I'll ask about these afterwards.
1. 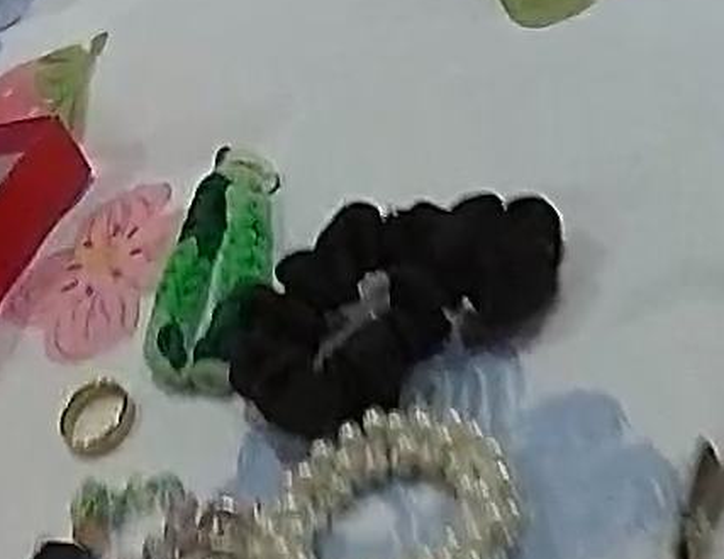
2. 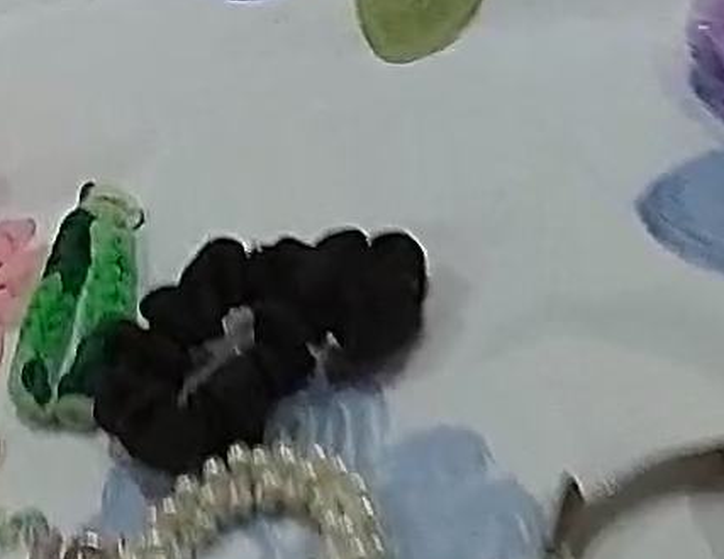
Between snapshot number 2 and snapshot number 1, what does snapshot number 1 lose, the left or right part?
Right.

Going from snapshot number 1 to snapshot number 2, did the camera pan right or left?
Right.

